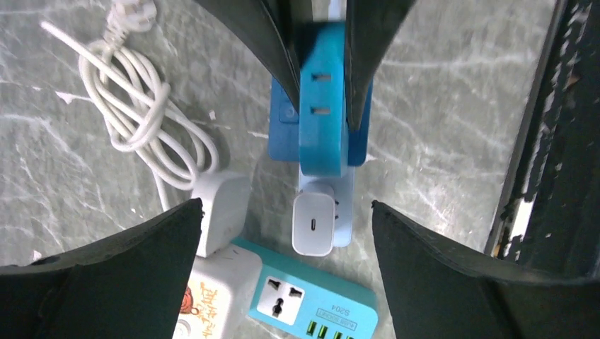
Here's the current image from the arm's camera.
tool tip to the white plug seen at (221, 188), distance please About 7.0 centimeters
